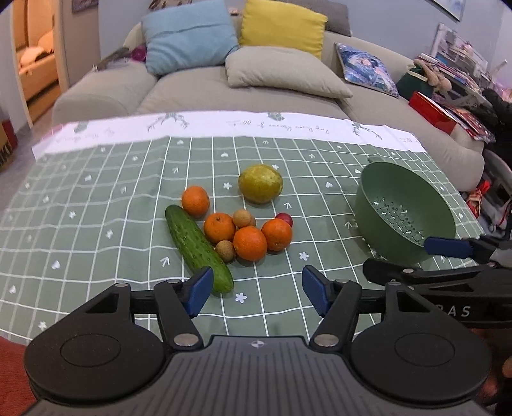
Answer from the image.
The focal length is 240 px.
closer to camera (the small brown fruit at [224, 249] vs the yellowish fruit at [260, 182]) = the small brown fruit
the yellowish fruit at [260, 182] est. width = 64mm
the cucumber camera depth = 275mm
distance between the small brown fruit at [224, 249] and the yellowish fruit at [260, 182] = 114mm
